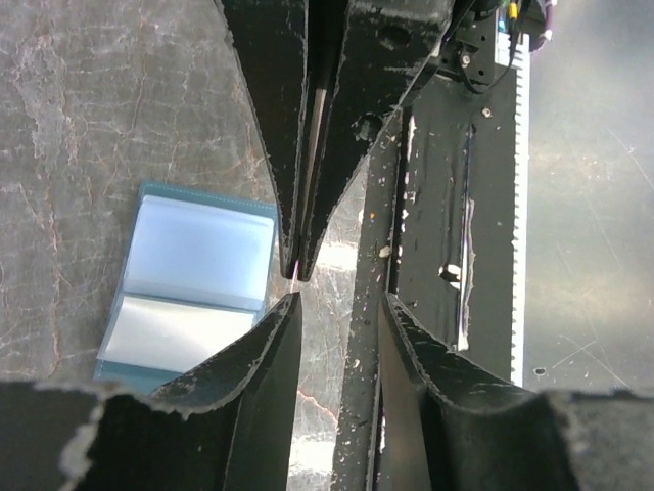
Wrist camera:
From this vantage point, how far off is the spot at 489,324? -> About 38.2 centimetres.
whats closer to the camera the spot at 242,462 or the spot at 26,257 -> The spot at 242,462.
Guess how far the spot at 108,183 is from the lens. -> About 32.9 centimetres.
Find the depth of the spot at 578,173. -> About 44.3 centimetres.
